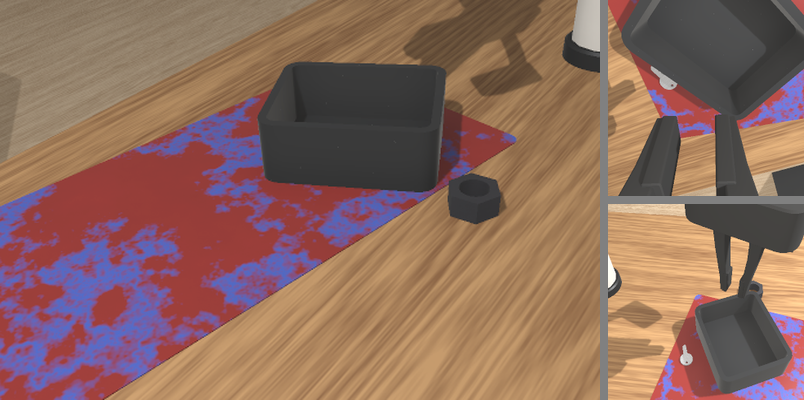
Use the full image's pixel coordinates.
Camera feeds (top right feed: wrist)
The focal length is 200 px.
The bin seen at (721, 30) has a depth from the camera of 239 millimetres.
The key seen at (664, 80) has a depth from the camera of 279 millimetres.
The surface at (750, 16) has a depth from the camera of 229 millimetres.
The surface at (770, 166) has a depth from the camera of 376 millimetres.
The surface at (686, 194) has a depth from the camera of 1568 millimetres.
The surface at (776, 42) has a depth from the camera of 243 millimetres.
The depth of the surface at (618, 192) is 436 millimetres.
